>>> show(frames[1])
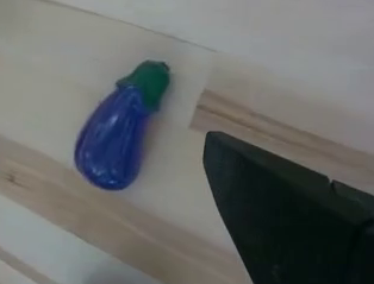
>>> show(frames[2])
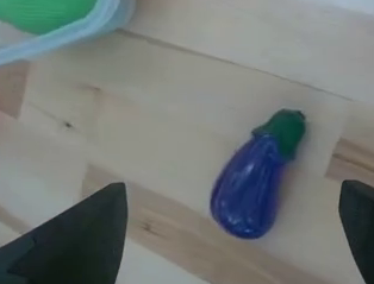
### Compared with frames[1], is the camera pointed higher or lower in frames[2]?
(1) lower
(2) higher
2

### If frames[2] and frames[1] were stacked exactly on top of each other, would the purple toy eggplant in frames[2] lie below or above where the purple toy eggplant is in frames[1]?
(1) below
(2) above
1

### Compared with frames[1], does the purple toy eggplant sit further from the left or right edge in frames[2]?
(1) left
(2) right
1

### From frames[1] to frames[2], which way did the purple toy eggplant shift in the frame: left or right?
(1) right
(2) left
1

